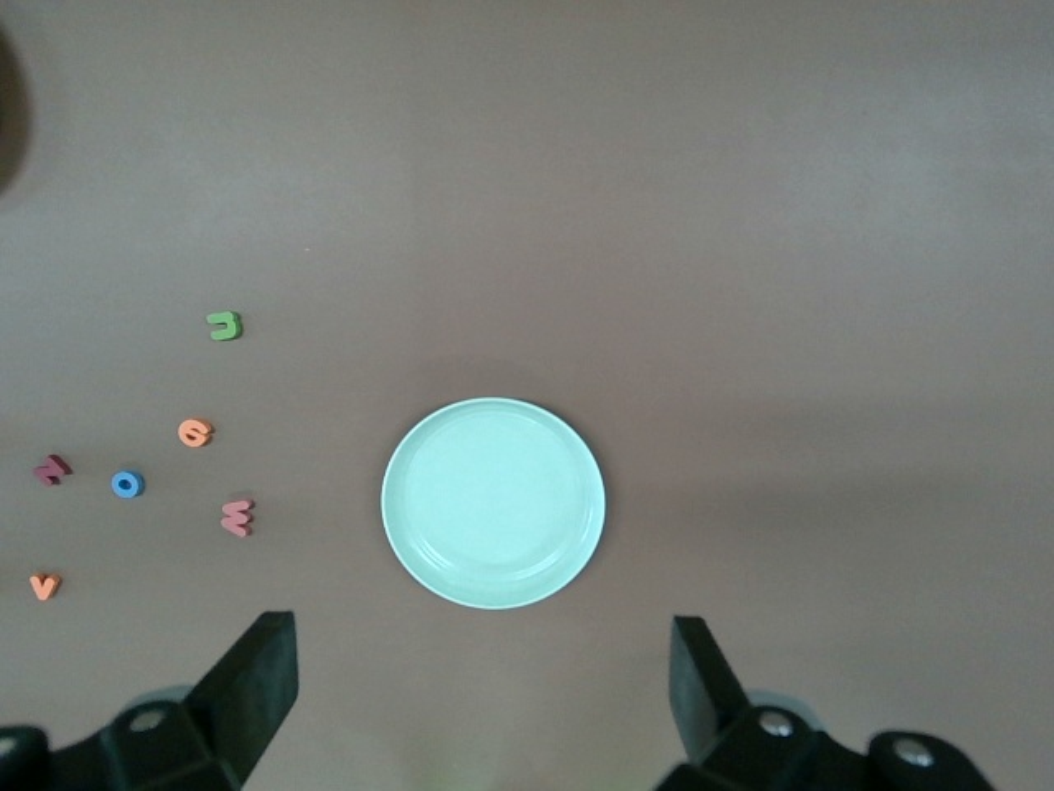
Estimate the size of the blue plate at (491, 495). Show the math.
Actual size: about 19.7 cm
Edge pixels: (382, 503), (603, 503)
Size in pixels = 603 - 382 = 221 px
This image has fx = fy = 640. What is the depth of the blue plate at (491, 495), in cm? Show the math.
Depth = focal length * actual size / size in pixels = 640 * 19.7 / 221 = 57.0 cm
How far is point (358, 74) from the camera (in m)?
0.521
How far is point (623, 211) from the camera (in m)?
0.538
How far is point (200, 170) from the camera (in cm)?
53.8
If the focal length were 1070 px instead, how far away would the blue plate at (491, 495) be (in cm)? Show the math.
Depth = focal length * actual size / size in pixels = 1070 * 19.7 / 221 = 95.4 cm
